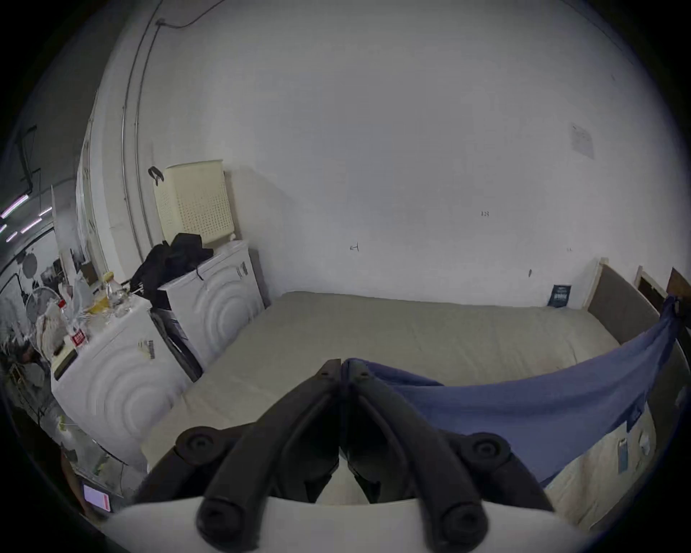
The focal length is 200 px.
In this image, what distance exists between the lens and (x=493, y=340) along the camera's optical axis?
26.78 inches

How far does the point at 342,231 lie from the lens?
1015mm

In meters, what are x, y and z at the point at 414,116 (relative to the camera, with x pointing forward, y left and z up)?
(0.678, -0.297, 0.704)

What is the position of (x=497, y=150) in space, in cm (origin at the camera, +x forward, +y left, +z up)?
(62.8, -67.7, 56.9)

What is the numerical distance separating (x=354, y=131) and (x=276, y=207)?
0.570 m

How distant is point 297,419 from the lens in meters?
0.060

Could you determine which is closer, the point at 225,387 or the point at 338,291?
the point at 225,387

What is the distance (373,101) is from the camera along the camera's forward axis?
68.9 centimetres

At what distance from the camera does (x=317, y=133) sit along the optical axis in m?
0.821

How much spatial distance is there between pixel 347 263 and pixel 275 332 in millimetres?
504

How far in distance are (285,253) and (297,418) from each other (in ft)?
3.836

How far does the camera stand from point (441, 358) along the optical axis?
0.655m

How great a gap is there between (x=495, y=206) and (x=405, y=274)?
0.566 metres

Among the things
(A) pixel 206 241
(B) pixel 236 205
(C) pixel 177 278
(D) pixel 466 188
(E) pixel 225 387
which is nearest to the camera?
(E) pixel 225 387

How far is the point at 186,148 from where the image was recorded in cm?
97.3

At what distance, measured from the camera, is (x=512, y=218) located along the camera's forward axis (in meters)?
0.736

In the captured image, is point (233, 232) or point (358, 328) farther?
point (233, 232)

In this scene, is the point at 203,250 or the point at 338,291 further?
the point at 338,291

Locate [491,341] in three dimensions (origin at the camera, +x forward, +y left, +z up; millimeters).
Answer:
(678, -598, -265)

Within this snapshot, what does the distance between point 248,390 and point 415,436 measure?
2.377 ft

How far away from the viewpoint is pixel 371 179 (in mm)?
863

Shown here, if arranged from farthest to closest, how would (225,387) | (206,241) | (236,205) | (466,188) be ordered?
1. (236,205)
2. (206,241)
3. (466,188)
4. (225,387)

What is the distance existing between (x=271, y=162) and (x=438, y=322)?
1.160 m
